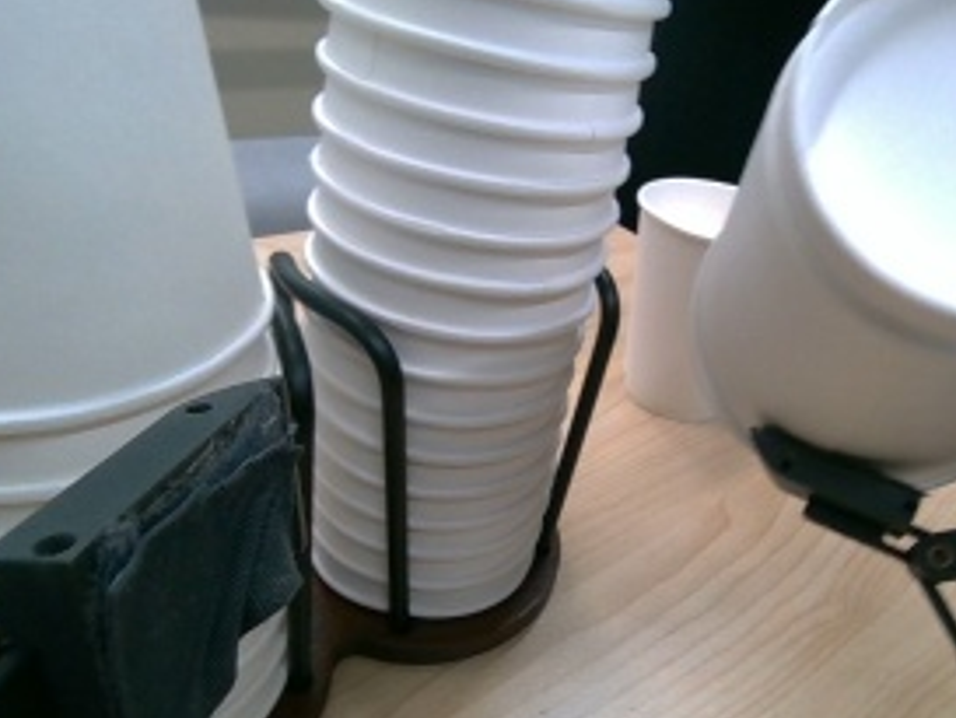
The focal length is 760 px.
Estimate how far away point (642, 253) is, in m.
0.378
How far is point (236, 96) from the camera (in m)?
1.522
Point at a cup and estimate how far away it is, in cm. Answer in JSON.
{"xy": [660, 306], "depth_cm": 38.1}
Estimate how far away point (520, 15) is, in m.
0.163
